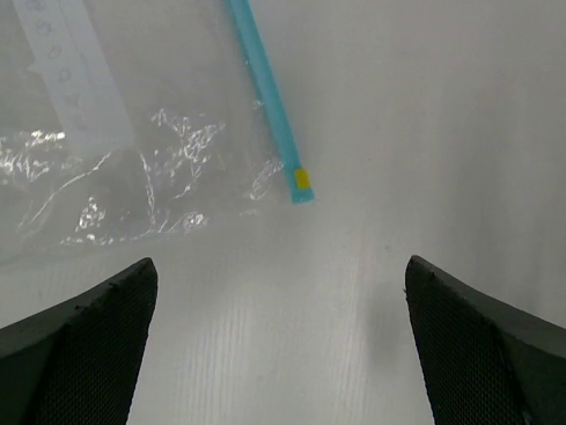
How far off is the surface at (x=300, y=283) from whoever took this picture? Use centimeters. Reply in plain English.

Approximately 34.2 centimeters.

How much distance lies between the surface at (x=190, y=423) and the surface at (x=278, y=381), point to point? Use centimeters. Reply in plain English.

The distance is about 7.1 centimeters.

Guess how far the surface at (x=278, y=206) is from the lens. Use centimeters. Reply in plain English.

Its depth is about 33.8 centimeters.

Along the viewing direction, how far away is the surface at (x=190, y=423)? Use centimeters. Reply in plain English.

The camera is 33.1 centimeters from the surface at (x=190, y=423).

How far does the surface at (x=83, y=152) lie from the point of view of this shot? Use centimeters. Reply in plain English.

Looks like 31.4 centimeters.

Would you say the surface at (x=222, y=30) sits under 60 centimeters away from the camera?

yes

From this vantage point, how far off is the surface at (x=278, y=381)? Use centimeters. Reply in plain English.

It's roughly 34.1 centimeters from the lens.

